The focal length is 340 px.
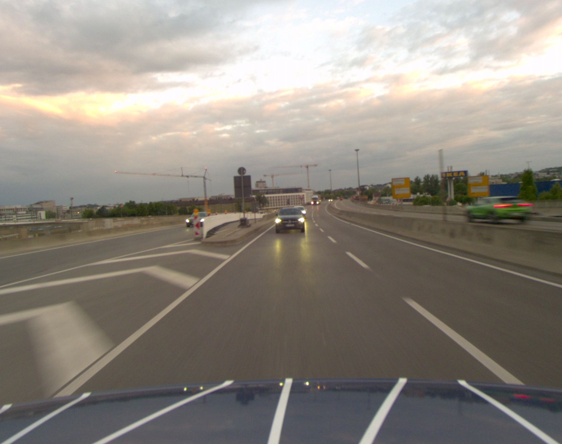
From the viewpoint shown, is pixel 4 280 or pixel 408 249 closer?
pixel 4 280

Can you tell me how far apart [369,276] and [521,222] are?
1192 centimetres

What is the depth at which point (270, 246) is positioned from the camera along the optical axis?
49.1 ft

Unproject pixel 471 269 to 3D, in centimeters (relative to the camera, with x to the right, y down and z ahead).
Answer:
(492, 123, 863)

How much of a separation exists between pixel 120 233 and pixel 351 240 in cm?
1662

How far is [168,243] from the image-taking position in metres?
18.1

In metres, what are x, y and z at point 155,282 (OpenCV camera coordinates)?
(-2.98, 1.44, 8.17)

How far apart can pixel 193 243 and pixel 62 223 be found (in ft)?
36.9

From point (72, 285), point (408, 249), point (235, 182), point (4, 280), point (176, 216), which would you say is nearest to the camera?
point (72, 285)

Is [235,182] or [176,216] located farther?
[176,216]

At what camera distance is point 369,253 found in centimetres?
1243

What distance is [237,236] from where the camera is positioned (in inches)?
672

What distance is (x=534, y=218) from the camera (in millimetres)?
15639

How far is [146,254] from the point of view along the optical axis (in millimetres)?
13460

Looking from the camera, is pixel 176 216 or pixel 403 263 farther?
pixel 176 216

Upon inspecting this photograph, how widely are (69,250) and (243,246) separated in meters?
8.34

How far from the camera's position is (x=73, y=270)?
34.3ft

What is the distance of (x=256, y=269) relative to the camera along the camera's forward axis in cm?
934

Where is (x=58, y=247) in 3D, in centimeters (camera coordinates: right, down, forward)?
(-1103, 123, 1712)

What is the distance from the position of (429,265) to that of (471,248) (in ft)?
7.91

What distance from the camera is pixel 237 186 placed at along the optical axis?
78.8ft

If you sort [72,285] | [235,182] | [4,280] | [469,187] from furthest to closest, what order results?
[469,187], [235,182], [4,280], [72,285]

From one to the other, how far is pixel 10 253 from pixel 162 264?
8513 millimetres
